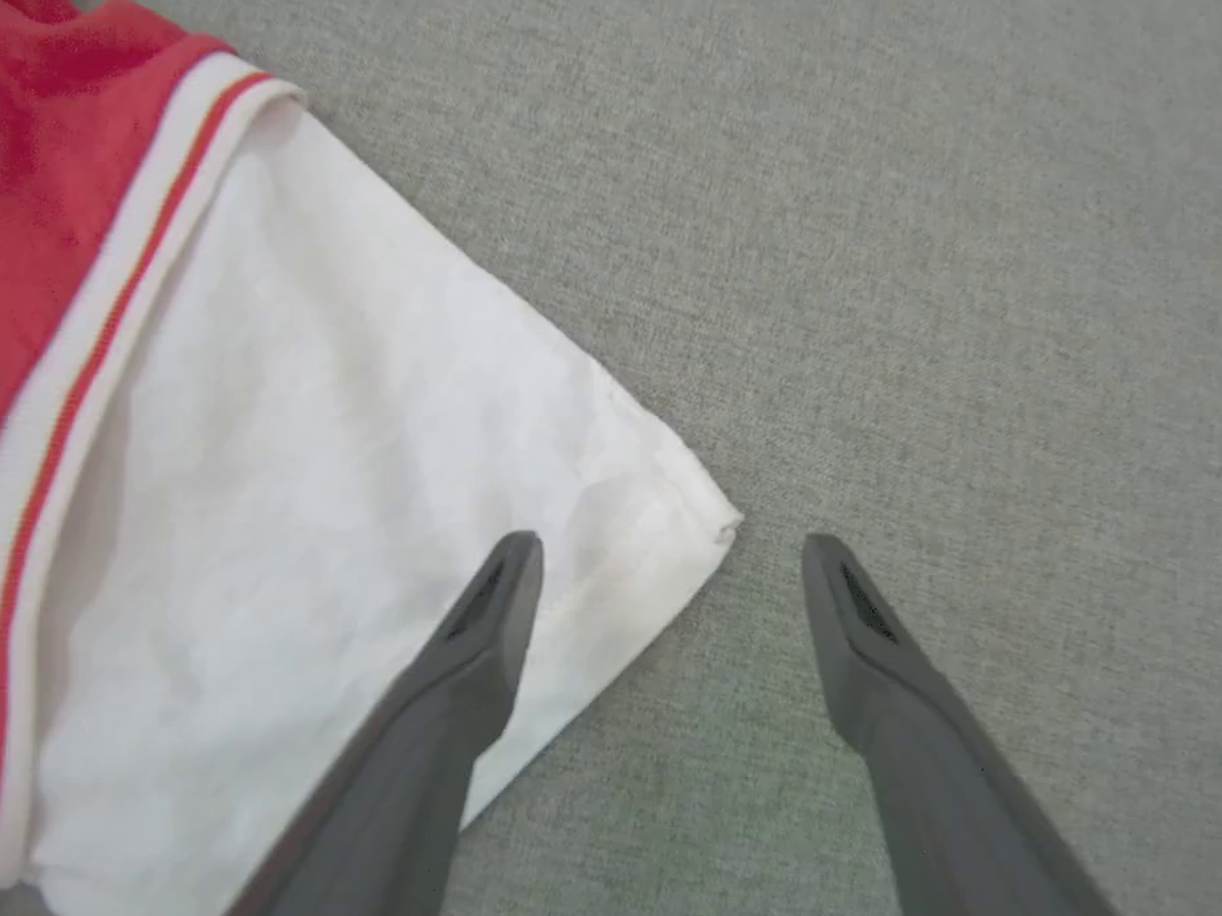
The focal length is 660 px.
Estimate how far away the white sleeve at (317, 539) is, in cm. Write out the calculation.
True size ≈ 13.1 cm
Edge pixels: (28, 875), (522, 302)
Size in pixels = √((522 - 28)² + (875 - 302)²) = 757 px
Distance from the camera = focal length · true size / size in pixels = 660 · 13.1 / 757 = 11.4 cm
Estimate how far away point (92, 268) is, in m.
0.12
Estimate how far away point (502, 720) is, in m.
0.09
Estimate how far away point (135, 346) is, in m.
0.12
